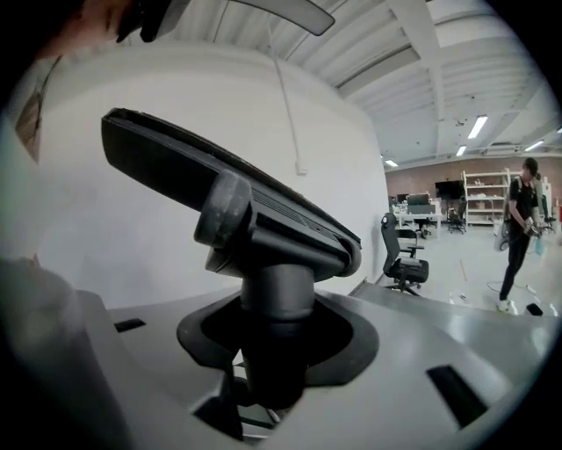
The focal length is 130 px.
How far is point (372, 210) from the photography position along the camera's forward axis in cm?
153.2

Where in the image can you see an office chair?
(411, 271)

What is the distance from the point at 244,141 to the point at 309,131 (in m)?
0.581

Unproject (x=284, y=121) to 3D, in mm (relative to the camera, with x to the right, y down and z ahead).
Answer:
(20, -728, 814)

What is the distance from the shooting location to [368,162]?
1515 mm

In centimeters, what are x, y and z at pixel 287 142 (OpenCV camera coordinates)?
(4.4, -55.6, 83.2)

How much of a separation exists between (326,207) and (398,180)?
6.140m

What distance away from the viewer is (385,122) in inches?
76.07

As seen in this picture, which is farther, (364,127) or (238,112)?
(364,127)

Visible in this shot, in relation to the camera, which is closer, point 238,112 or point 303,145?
point 238,112

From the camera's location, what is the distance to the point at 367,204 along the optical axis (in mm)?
1440

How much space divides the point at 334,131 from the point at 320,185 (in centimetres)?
68.0

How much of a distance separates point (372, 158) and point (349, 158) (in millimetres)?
754

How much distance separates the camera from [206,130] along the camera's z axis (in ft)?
1.864

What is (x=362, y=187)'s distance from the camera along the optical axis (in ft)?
4.510

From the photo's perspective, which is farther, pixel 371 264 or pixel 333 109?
pixel 371 264

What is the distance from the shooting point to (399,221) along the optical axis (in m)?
3.225

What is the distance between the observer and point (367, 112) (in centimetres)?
172.7

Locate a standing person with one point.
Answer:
(518, 232)
